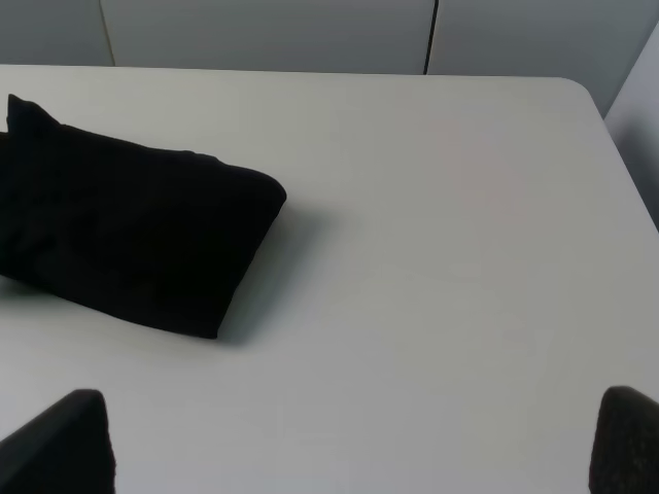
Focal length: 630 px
Of the point at (527,85) and the point at (127,161), the more distant from the viewpoint is the point at (527,85).
Looking through the camera, the point at (222,367) is about 0.421 metres away.
The distance between the lens and the point at (511,267) is 0.497 metres.
